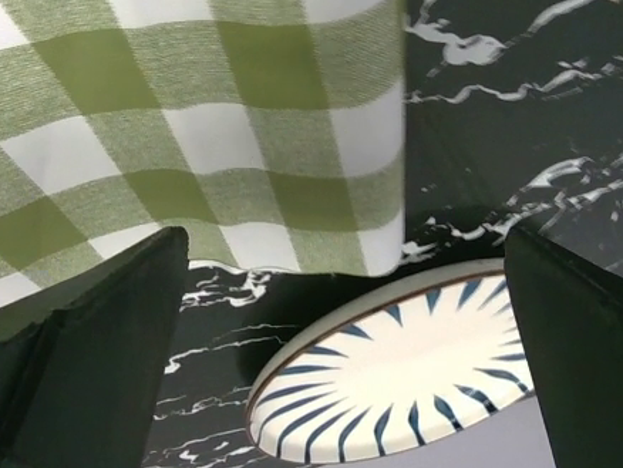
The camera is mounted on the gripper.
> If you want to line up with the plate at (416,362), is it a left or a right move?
right
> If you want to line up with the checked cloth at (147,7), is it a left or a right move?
left
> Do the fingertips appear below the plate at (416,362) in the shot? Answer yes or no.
No
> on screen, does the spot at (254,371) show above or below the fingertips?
Below
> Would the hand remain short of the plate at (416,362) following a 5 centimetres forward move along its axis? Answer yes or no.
No
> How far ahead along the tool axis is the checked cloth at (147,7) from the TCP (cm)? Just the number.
3.1
